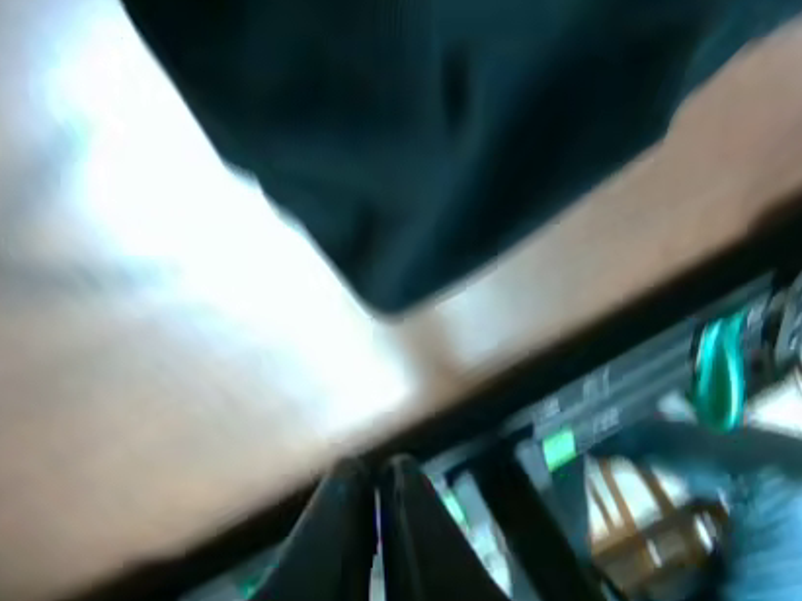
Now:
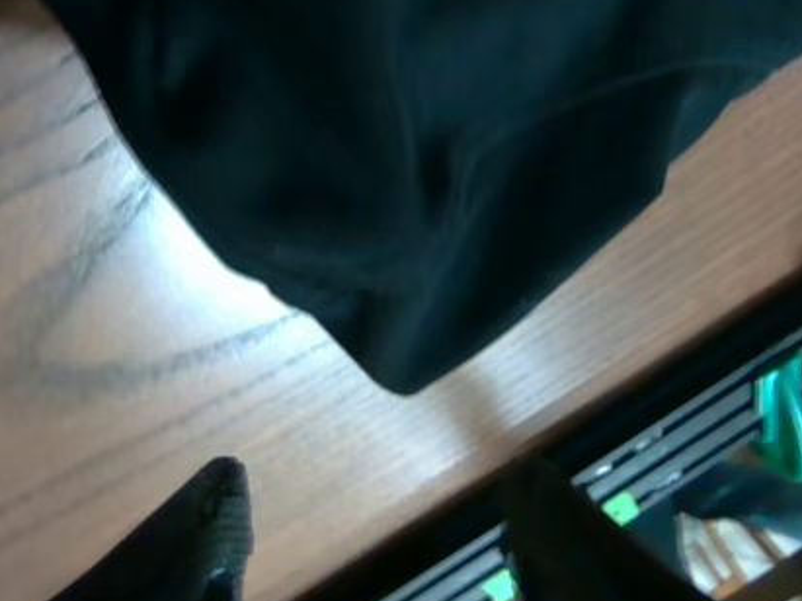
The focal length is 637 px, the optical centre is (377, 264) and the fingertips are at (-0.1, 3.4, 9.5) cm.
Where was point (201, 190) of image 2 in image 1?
[211, 76]
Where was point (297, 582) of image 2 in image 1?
[243, 499]
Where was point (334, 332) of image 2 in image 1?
[324, 249]
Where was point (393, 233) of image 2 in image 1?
[408, 140]
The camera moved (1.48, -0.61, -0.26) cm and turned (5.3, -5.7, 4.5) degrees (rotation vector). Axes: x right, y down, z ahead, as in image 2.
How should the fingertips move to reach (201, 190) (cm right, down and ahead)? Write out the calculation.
Same point in image 1: (211, 76)
Lens distortion: small
With the camera's turn undone = (211, 76) rotated by (-5.3, 5.7, -4.5) degrees = (269, 152)
Disparity in x = 269 - 201 = 68 px
Pixels from centre = 269 - 377 = -108 px
Depth = (focal length × move right - pixels from centre × move ahead) / disparity = (637 × 1.48 - (-108) × (-0.26)) / 68 = (942.76 - 28.08) / 68 = 914.68 / 68 = 13.5 cm
Right of the camera = (x - centre x) × depth / focal length = (201 - 377) × 13.5 / 637 = -3.7 cm
Down from the camera = (y - centre y) × depth / focal length = (190 - 264) × 13.5 / 637 = -1.6 cm
Offset = (right, down, depth) - fingertips = (-3.7, -1.6, 13.5) - (-0.1, 3.4, 9.5) = (-3.6, -5.0, 4.0) cm
Between the fingers? no
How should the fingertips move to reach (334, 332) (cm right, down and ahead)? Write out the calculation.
Same point in image 1: (324, 249)
Lens distortion: small
With the camera's turn undone = (324, 249) rotated by (-5.3, 5.7, -4.5) degrees = (389, 310)
Disparity in x = 389 - 334 = 55 px
Pixels from centre = 389 - 377 = 12 px
Depth = (focal length × move right - pixels from centre × move ahead) / disparity = (637 × 1.48 - 12 × (-0.26)) / 55 = (942.76 - (-3.12)) / 55 = 945.88 / 55 = 17.2 cm
Right of the camera = (x - centre x) × depth / focal length = (334 - 377) × 17.2 / 637 = -1.2 cm
Down from the camera = (y - centre y) × depth / focal length = (332 - 264) × 17.2 / 637 = 1.8 cm
Offset = (right, down, depth) - fingertips = (-1.2, 1.8, 17.2) - (-0.1, 3.4, 9.5) = (-1.1, -1.6, 7.7) cm
Between the fingers? no
